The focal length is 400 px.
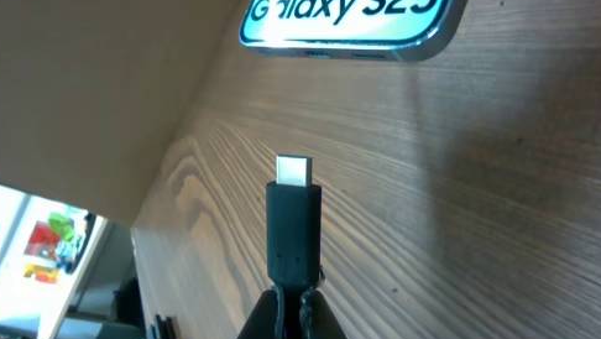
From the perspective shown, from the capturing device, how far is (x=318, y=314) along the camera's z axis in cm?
7.8

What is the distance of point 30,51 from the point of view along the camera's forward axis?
25.71 inches

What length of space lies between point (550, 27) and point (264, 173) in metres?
0.271

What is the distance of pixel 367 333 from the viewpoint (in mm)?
229

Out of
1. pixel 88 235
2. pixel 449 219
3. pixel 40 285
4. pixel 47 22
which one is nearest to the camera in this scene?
pixel 449 219

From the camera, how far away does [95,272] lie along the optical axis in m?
1.869

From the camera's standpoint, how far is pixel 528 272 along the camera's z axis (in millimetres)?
171

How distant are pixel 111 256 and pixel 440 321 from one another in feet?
6.463

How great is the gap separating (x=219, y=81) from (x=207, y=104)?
4.5 centimetres

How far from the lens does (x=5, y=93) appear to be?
0.653 metres

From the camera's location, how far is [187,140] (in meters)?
0.697

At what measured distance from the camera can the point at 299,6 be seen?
11.3cm

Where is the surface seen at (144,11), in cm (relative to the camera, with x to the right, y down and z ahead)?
(-28.2, -28.4, 70.9)

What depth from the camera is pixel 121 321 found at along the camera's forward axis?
195.8cm

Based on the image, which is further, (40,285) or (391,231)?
(40,285)

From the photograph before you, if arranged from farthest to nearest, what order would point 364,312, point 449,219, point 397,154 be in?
1. point 397,154
2. point 364,312
3. point 449,219

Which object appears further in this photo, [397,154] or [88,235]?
[88,235]

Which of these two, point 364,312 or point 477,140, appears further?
point 364,312

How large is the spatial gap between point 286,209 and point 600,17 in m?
0.188

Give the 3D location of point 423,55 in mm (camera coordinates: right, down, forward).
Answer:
(27, -25, 88)

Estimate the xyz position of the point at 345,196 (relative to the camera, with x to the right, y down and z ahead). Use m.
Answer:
(0.032, 0.019, 0.290)

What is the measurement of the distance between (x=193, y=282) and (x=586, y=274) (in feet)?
1.269

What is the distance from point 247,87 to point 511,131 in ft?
1.306
